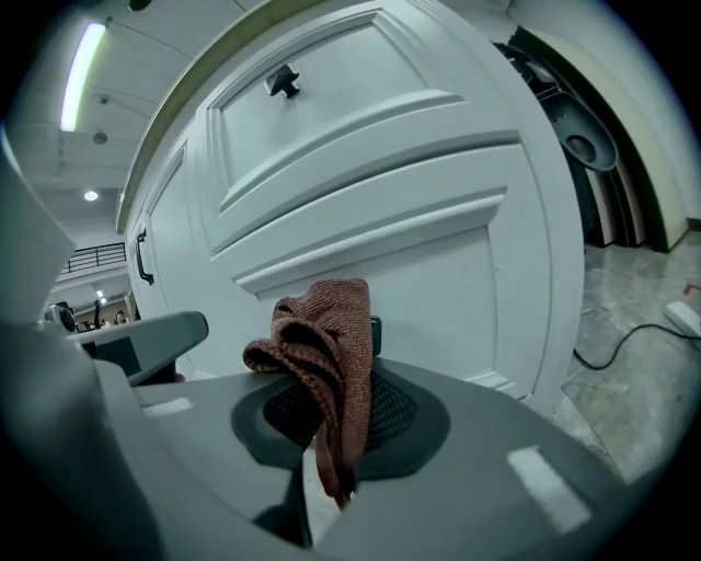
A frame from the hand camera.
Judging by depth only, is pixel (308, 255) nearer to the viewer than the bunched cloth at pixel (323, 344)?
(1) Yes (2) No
2
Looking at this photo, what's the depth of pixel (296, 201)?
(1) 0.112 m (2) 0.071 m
1
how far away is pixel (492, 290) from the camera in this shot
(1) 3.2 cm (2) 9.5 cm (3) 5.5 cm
2
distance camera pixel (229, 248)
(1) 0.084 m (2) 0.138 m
2
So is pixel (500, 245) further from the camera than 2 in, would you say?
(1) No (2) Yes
2
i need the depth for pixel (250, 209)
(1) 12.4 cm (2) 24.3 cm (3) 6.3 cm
1
